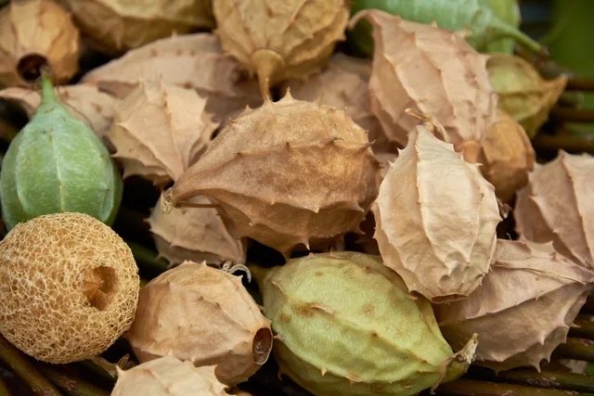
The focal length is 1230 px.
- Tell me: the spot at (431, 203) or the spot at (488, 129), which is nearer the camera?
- The spot at (431, 203).
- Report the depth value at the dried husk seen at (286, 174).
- About 0.314 m.
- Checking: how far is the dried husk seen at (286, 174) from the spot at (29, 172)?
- About 0.071 m.
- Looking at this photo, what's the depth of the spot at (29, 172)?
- About 0.330 m.
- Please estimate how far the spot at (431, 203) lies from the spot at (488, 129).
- About 0.060 m.
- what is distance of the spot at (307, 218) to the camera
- About 0.318 m.
